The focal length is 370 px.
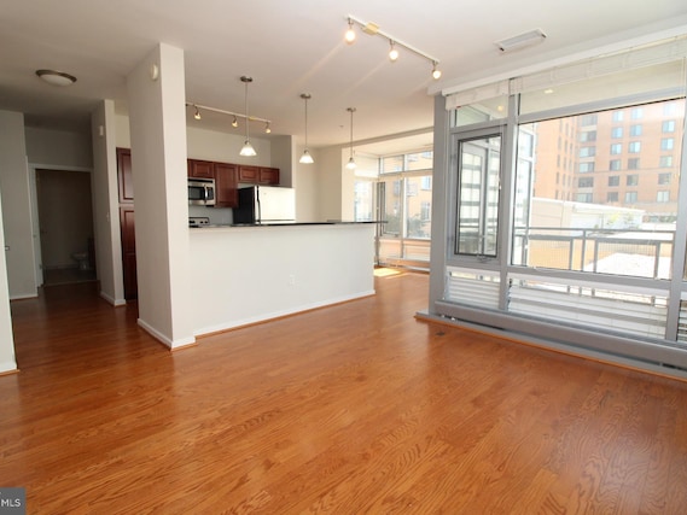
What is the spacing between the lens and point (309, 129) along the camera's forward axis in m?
6.59

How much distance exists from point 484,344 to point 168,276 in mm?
3181

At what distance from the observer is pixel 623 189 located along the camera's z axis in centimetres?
358

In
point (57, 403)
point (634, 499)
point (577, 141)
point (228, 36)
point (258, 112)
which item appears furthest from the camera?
point (258, 112)

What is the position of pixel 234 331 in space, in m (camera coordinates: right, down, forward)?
(-1.22, 0.82, 4.07)

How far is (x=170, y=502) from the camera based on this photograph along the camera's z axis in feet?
5.37

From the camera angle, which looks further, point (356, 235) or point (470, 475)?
point (356, 235)

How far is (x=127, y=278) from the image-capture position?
5.31 m

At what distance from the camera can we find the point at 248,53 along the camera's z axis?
3450mm

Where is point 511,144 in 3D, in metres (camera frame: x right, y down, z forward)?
(1.74, -1.18, 3.93)

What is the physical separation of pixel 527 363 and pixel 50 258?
9470mm

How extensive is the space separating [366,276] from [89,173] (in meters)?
6.09

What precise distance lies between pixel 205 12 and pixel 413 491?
133 inches

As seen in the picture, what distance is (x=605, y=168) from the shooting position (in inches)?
147

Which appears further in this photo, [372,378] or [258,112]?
[258,112]

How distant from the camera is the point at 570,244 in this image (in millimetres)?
3788

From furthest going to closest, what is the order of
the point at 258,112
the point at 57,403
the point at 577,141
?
the point at 258,112 → the point at 577,141 → the point at 57,403

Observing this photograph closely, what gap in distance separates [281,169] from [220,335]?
4.29 metres

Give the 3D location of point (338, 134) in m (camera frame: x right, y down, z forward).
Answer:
(-0.10, -2.33, 7.01)

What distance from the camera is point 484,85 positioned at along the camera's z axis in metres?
4.01

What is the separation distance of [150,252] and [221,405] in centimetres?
201

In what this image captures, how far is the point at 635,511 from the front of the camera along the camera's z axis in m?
1.69

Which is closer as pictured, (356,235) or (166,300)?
(166,300)
